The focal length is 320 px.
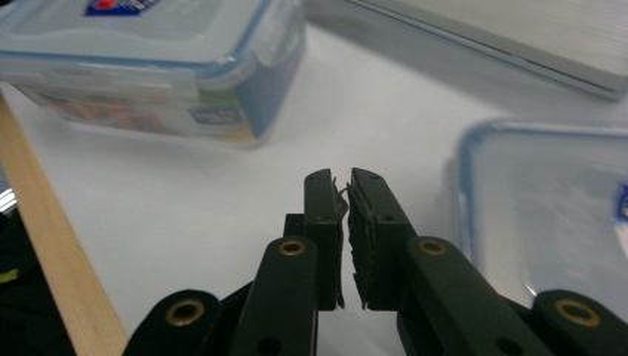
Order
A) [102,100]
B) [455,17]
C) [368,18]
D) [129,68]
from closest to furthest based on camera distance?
[129,68] → [102,100] → [455,17] → [368,18]

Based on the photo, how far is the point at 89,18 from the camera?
189mm

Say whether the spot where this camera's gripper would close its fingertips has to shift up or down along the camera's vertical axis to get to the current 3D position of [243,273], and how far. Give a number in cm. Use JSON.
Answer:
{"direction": "down", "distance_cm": 4.0}

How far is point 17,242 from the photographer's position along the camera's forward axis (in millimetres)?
308

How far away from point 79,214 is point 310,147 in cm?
15.2

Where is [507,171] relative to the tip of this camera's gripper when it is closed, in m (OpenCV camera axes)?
(0.063, -0.011, 0.006)

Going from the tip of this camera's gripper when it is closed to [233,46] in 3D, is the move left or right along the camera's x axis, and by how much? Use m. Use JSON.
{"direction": "left", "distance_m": 0.048}

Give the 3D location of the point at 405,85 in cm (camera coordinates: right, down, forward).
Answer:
(6.2, -6.3, 21.6)

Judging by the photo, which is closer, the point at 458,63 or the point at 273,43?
the point at 273,43

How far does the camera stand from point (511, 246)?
10.6 centimetres

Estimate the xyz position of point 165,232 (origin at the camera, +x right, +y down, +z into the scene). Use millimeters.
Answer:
(-85, 31, 185)

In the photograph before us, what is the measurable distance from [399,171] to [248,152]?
9.5 centimetres

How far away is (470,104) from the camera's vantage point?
0.652 feet

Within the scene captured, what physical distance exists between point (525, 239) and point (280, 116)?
159mm

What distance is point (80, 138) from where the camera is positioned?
239 mm

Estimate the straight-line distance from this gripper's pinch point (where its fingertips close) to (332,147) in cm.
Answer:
9.0

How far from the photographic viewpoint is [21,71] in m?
0.185

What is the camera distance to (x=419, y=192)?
0.173 metres

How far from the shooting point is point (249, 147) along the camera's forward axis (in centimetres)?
20.8

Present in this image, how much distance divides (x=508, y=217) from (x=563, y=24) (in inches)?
6.81

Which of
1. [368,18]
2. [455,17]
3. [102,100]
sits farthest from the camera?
[368,18]

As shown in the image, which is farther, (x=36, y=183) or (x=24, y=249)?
(x=24, y=249)

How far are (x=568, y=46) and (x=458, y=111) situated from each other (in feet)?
0.247

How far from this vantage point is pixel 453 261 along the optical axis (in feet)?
0.217

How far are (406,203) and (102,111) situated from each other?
19.9 centimetres

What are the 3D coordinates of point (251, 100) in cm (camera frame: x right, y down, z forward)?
(-3.3, -4.3, 17.4)

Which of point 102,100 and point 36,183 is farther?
point 36,183
